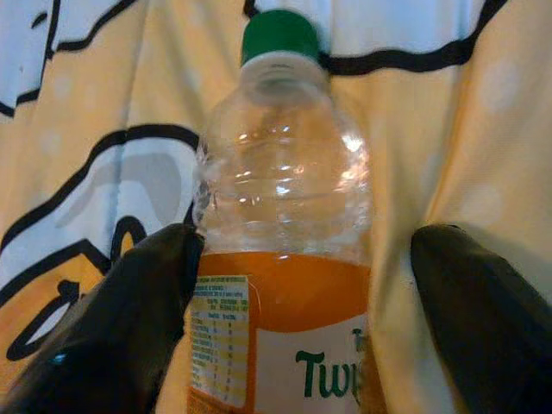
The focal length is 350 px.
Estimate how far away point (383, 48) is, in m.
0.10
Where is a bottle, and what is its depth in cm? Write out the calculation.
Pixel: (282, 202)
Opposite edges: (193, 210), (368, 214)
Apparent size = sqrt((368 - 193)^2 + (214 - 210)^2) = 175 px
Actual size: about 4.9 cm
Distance from the camera = focal length * actual size / apparent size = 350 * 4.9 / 175 = 9.8 cm
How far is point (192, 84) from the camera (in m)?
0.13
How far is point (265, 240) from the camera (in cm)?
8.7
